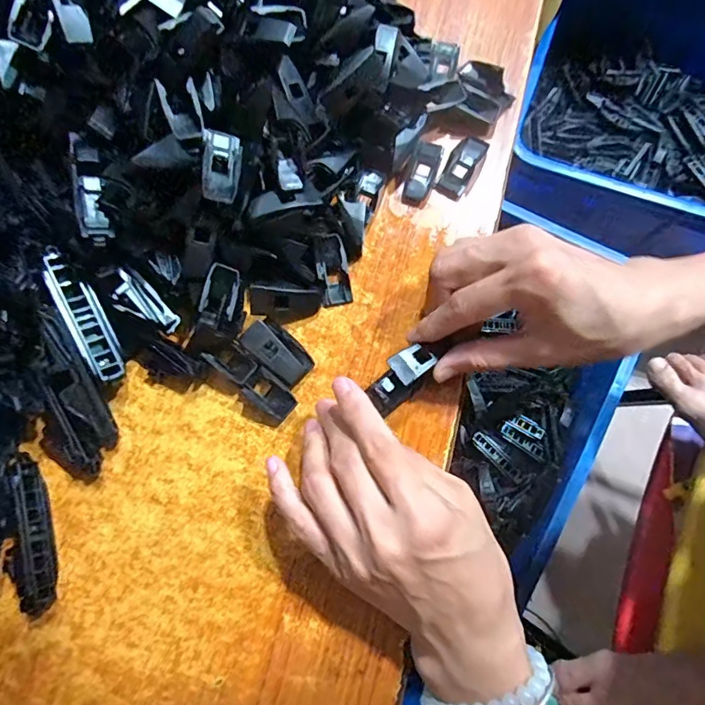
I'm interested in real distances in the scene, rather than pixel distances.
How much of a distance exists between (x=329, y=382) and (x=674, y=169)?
65.6 centimetres

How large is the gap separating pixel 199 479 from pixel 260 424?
0.148ft

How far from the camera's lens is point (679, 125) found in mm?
692

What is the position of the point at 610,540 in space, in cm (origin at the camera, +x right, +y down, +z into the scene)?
(42.9, 31.1, 79.5)

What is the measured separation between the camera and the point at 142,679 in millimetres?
250

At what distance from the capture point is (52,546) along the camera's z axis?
265 millimetres

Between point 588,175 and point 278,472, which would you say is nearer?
point 278,472

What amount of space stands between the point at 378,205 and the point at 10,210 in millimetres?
214

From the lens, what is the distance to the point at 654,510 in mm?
526

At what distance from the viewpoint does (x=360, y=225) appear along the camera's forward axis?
11.29 inches

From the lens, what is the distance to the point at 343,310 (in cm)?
29.1

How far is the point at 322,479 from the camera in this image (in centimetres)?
22.5

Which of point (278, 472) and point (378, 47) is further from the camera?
point (378, 47)

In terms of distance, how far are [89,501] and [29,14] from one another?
0.268 metres

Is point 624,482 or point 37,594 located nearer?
point 37,594

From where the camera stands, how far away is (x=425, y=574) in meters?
0.199

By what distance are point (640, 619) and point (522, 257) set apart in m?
0.474

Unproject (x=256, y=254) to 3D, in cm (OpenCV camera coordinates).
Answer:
(-5.4, -5.6, 27.2)

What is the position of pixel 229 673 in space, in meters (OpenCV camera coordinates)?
(-0.064, 0.167, 0.249)

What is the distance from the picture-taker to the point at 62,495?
0.894 feet

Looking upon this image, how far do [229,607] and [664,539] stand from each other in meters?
0.481

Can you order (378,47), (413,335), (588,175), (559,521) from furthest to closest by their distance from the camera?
1. (588,175)
2. (559,521)
3. (378,47)
4. (413,335)

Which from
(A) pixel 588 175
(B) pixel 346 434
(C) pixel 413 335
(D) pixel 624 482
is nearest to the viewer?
(B) pixel 346 434
